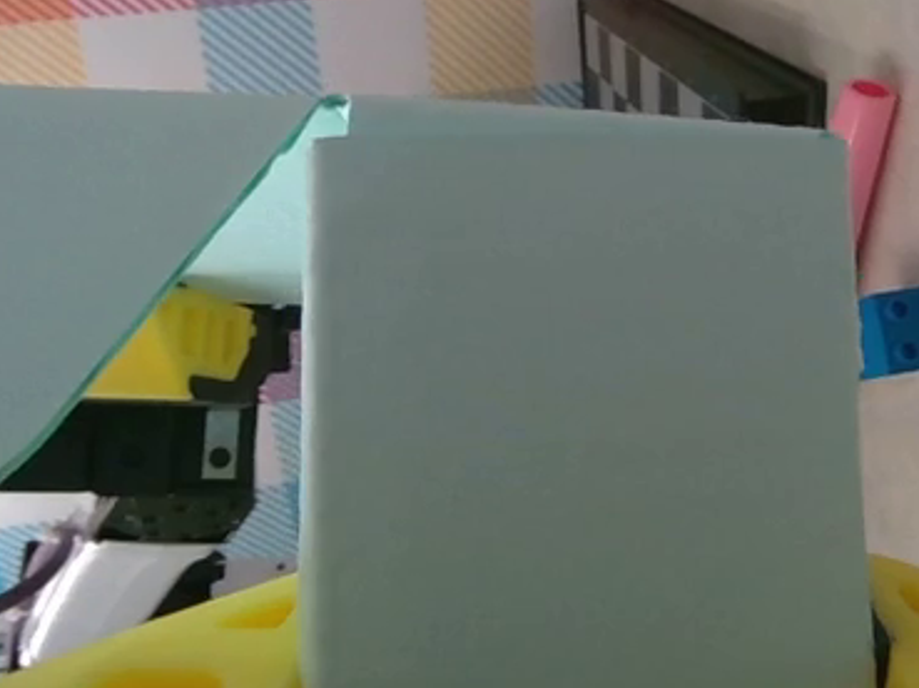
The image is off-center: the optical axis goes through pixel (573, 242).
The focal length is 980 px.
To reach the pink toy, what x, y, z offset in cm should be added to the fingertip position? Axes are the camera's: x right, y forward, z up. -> (11.5, 29.9, 8.9)
